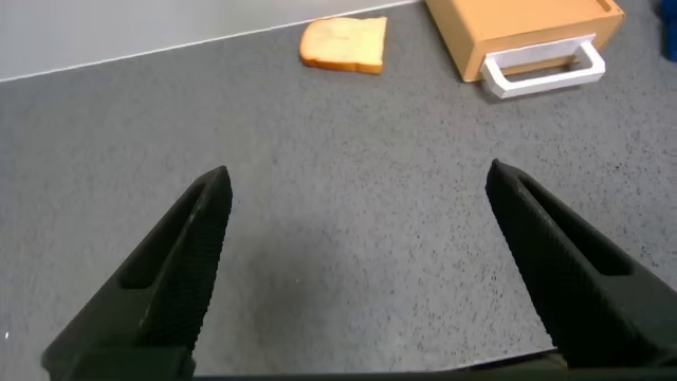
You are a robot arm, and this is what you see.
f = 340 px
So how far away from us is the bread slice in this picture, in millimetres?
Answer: Somewhere near 526mm.
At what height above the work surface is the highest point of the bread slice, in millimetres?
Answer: It reaches 21mm.
